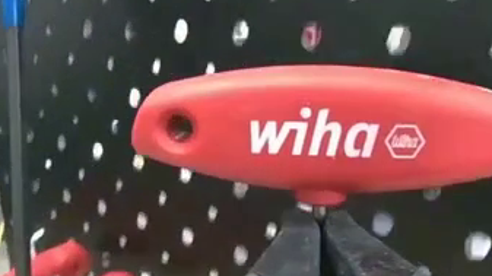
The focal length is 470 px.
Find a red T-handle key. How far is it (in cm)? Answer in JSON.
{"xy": [329, 132], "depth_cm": 8.9}
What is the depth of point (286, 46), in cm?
12.7
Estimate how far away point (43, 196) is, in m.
0.193
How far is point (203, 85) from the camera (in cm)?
9.1
